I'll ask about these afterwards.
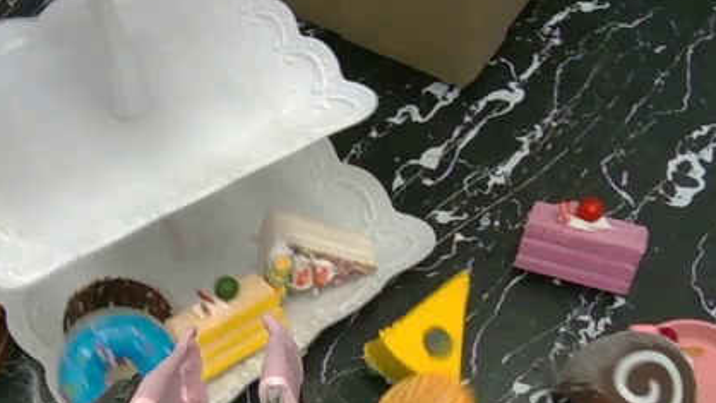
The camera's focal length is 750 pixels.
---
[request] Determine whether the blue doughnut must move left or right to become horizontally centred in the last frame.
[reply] right
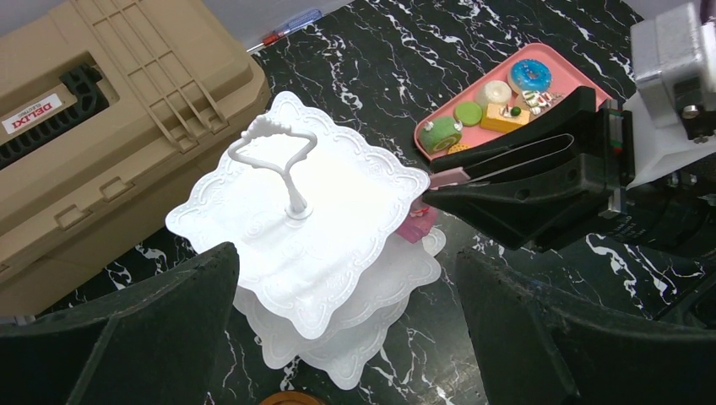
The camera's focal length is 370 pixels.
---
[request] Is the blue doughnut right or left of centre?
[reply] right
